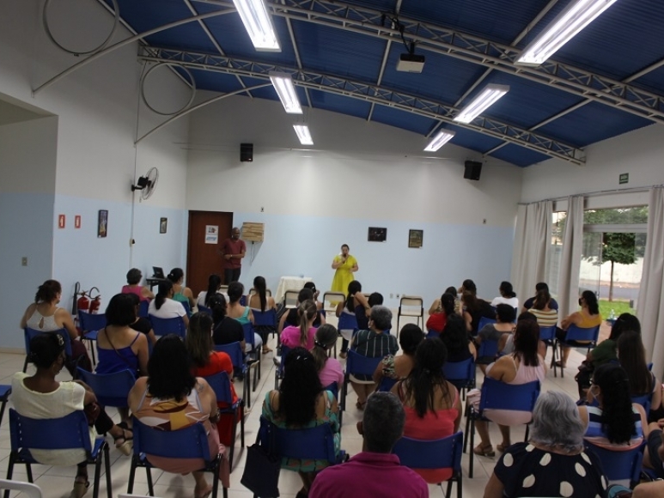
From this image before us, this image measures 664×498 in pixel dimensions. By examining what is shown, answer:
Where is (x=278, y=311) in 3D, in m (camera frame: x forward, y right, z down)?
(6.36, -0.74, 0.86)

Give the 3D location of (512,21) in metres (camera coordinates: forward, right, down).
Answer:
(4.83, 1.89, -2.38)

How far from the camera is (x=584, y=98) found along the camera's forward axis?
6.09 meters

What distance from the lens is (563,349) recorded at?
6.10m

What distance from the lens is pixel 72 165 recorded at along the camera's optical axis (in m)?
6.15

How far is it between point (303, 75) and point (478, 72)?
308 cm

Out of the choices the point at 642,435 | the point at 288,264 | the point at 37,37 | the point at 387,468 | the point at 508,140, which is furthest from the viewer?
the point at 288,264

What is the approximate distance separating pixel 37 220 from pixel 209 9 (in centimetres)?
367

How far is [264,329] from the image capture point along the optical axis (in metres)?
5.65

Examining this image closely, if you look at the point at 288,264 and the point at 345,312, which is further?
the point at 288,264

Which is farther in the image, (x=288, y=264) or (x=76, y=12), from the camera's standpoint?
(x=288, y=264)

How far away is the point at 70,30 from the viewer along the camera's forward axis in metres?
5.80

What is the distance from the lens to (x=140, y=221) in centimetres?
835

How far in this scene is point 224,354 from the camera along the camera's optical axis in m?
3.28

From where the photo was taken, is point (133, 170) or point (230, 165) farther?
point (230, 165)

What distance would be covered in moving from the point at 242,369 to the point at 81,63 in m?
4.21

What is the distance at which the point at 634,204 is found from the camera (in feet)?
21.5

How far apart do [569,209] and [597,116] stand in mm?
1902

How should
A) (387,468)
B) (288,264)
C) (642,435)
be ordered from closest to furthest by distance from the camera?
(387,468) < (642,435) < (288,264)

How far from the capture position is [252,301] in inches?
221

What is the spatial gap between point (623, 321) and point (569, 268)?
4.33 meters

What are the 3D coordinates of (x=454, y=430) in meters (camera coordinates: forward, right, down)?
(2.94, 0.78, 1.16)

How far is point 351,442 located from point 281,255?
720 centimetres
